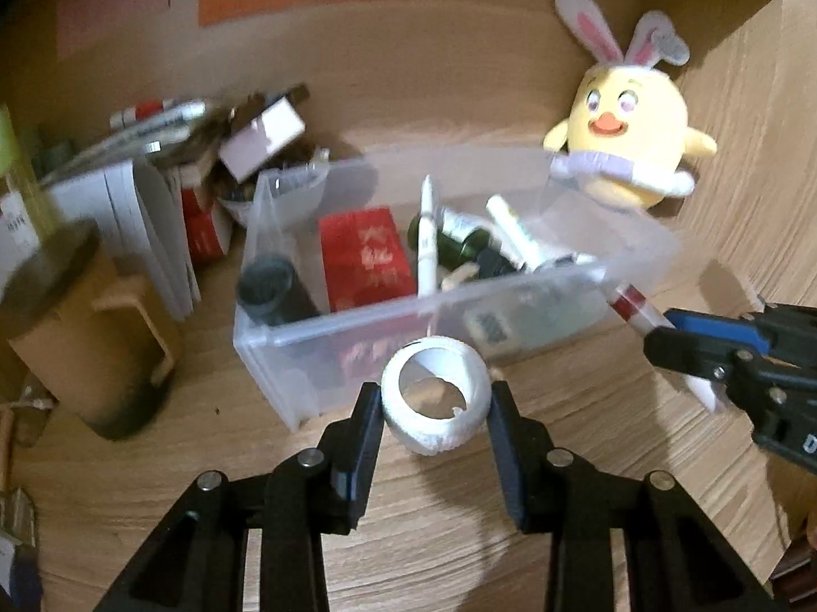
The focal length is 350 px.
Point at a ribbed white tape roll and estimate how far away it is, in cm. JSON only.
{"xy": [447, 359], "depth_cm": 12.2}
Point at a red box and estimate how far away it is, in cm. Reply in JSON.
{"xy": [366, 264], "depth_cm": 21.9}
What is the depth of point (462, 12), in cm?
26.6
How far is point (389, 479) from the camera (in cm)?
15.6
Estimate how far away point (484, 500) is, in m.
0.150
